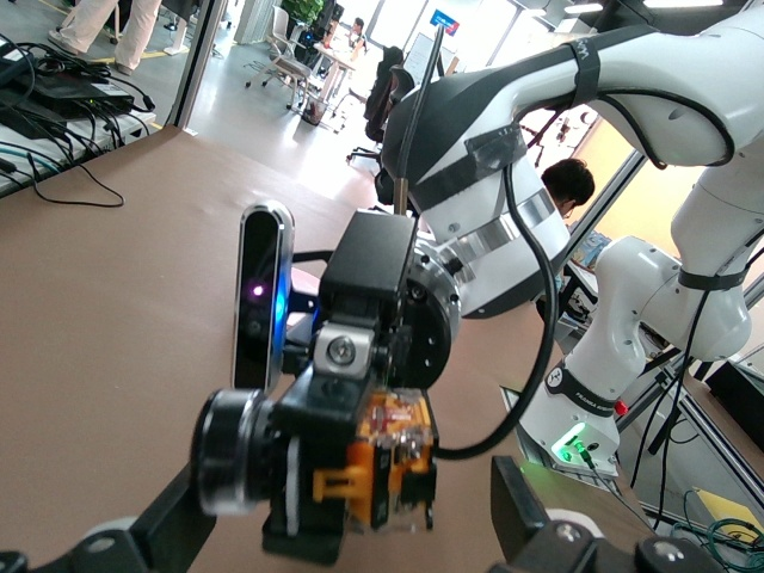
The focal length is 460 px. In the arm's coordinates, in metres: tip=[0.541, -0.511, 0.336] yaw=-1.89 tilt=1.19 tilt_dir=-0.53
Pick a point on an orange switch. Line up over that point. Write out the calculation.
Orange switch: at (380, 458)
Spot straight below the gripper: (356, 466)
Offset right in the image ≈ -0.001 m
Offset up in the image ≈ -0.012 m
Image right, in the arm's axes = (cos(yaw), sin(yaw)) = (cos(-1.89), sin(-1.89)) = (-0.314, -0.949)
Image up, in the arm's axes = (-sin(yaw), cos(yaw)) = (0.949, -0.314)
Move = offset right × image right + offset up × image up = -0.001 × (-0.314, -0.949) + (-0.012) × (0.949, -0.314) = (-0.011, 0.005) m
Target = tip + move = (0.541, -0.511) + (-0.011, 0.005) = (0.530, -0.506) m
Length of the move = √((-0.011)² + 0.005²) = 0.012 m
Lined up before the move (within 0.02 m)? 0.012 < 0.02, so yes
